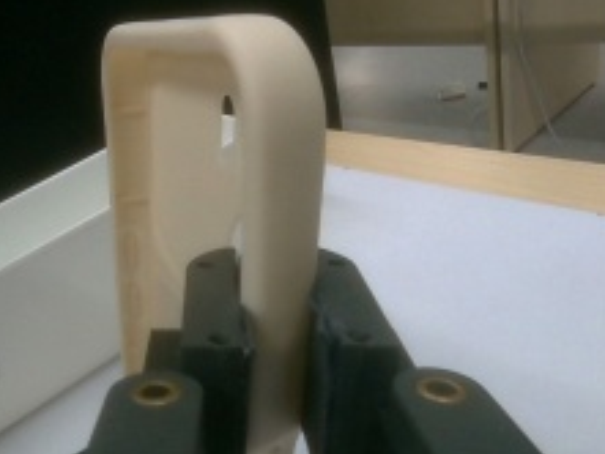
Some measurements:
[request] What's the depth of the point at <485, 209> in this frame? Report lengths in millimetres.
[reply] 429 mm
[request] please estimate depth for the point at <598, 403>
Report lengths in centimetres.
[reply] 27.8 cm
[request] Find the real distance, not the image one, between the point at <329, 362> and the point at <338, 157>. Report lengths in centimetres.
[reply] 52.0 cm
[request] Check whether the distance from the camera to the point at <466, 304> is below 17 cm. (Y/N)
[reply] N
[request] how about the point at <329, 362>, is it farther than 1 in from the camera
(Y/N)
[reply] Y
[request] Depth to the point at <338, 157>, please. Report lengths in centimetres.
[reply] 58.7 cm
